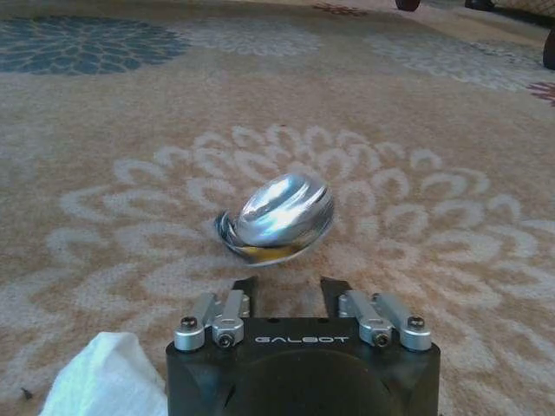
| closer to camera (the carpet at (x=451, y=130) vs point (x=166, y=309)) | point (x=166, y=309) |
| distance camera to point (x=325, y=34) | 0.834 meters |
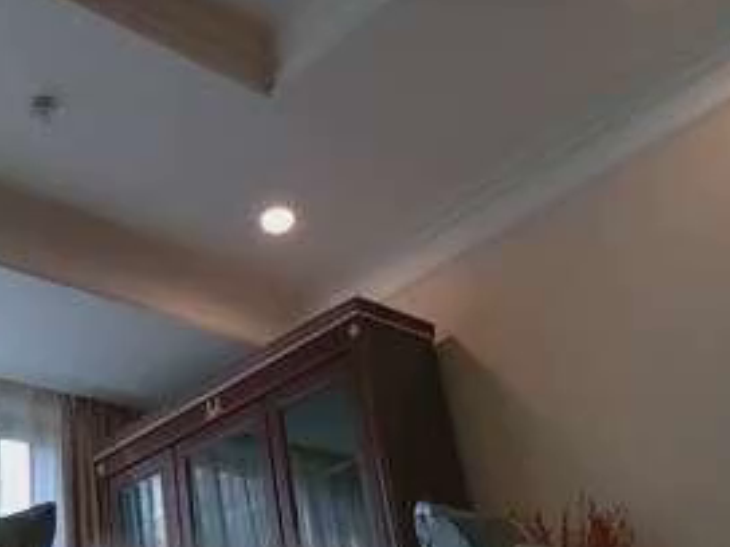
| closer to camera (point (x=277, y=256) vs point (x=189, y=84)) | point (x=189, y=84) |
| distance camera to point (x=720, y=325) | 3.205 meters |
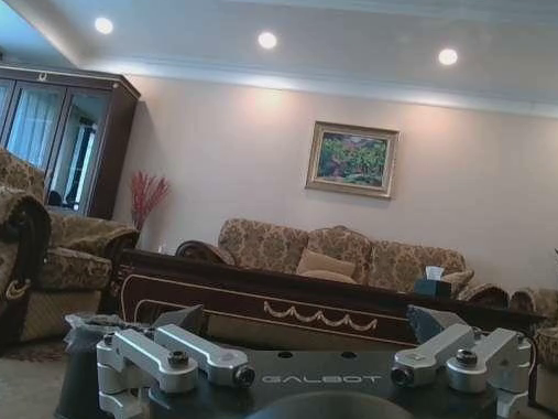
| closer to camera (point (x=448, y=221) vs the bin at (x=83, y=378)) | the bin at (x=83, y=378) |
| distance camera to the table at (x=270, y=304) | 1.746 meters |
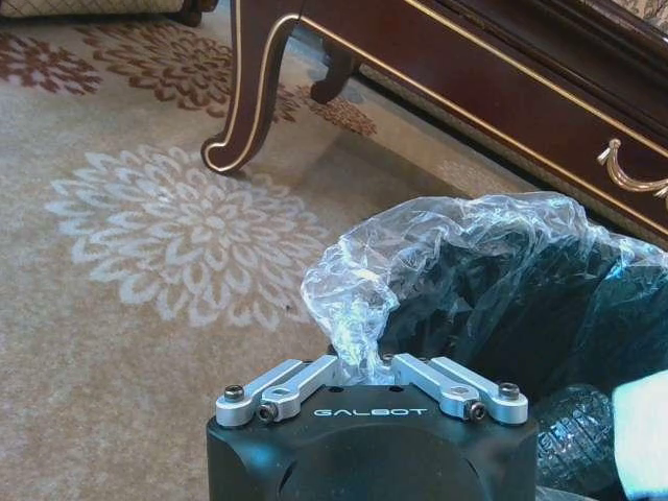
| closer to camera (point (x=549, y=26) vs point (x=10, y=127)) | point (x=549, y=26) |
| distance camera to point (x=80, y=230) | 0.545 meters |
